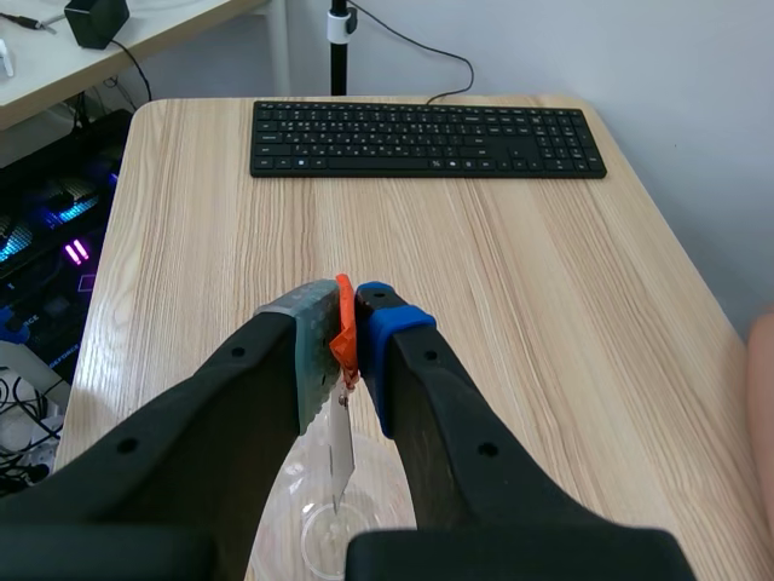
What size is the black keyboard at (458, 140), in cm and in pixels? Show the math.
Actual size ≈ 41.0 cm
Endpoints: (252, 139), (594, 141)
Apparent size = √((594 - 252)² + (141 - 139)²) = 342 px
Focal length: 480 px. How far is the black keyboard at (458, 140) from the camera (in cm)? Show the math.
Depth = focal length · actual size / apparent size = 480 · 41.0 / 342 = 57.5 cm
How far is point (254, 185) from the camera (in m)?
0.50
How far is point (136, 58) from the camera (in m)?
0.63
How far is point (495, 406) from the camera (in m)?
0.39
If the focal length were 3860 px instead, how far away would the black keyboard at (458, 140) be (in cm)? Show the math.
Depth = focal length · actual size / apparent size = 3860 · 41.0 / 342 = 462.7 cm
